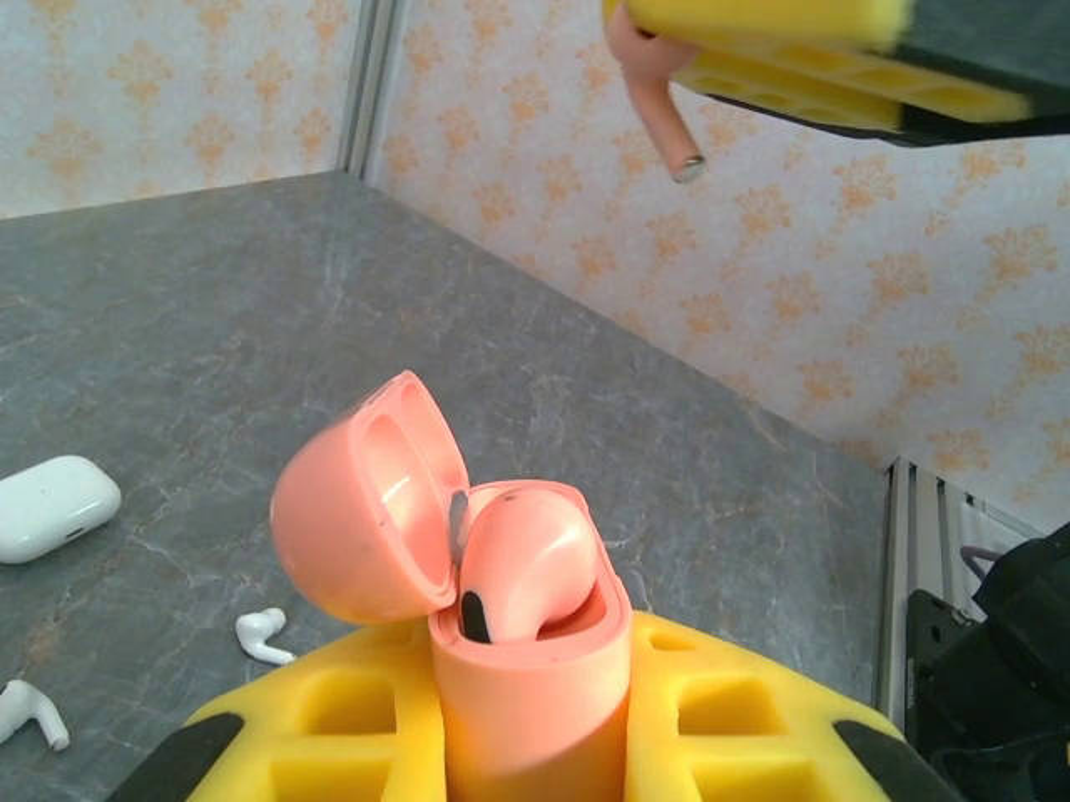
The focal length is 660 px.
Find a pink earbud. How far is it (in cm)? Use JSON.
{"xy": [529, 560], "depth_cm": 6.6}
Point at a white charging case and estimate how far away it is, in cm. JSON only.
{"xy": [57, 500], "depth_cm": 31.0}
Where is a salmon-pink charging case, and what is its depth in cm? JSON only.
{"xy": [532, 709], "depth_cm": 6.1}
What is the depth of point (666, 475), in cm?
52.0
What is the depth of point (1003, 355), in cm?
59.8
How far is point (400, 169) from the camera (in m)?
0.83
